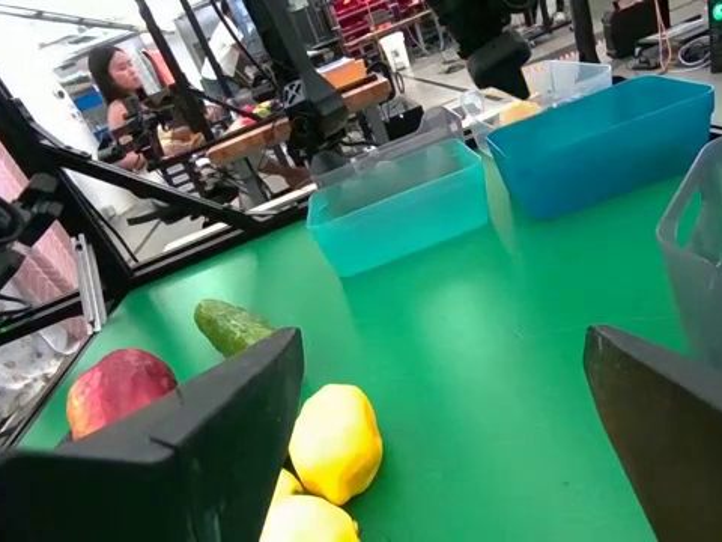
Prompt: How far do the arm's fingertips sit from the blue tub at (617,142)?
A: 23.6 centimetres
B: 7.1 centimetres
C: 43.0 centimetres
D: 12.9 centimetres
Response: C

